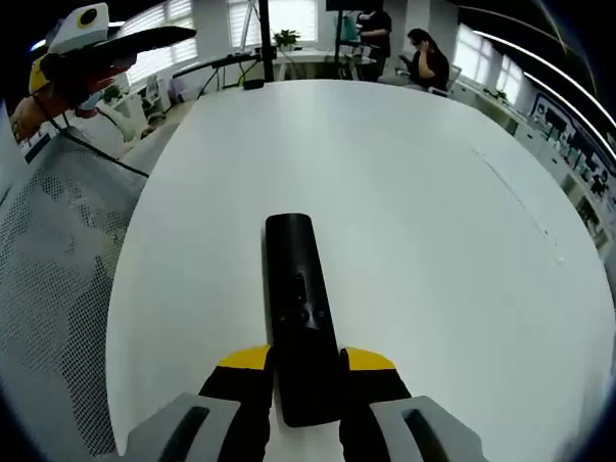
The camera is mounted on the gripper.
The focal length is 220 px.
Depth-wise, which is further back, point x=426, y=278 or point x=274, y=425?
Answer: Point x=426, y=278
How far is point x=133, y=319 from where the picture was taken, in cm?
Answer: 12.8 centimetres
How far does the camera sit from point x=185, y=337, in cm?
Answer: 12.5 centimetres
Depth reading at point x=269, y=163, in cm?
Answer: 25.2 centimetres
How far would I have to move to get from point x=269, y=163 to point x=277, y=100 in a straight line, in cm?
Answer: 26.3 centimetres
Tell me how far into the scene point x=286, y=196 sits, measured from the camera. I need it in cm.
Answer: 21.4 centimetres
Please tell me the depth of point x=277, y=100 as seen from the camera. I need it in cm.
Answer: 41.3 centimetres
